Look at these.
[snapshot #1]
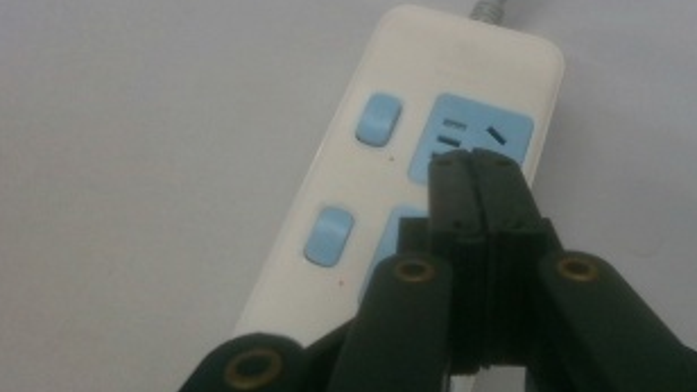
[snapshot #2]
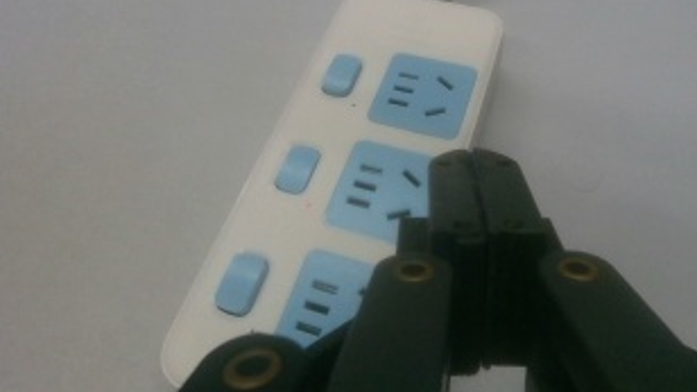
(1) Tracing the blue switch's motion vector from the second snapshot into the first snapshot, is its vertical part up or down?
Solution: Up
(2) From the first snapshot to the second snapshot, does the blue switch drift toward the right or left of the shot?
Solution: Left
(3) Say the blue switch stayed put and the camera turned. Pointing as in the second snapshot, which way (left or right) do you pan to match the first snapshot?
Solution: Left
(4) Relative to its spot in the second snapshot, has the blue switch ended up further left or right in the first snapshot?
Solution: Right
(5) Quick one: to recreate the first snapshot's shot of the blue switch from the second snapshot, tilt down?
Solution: Yes
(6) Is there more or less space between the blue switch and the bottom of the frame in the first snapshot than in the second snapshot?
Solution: More
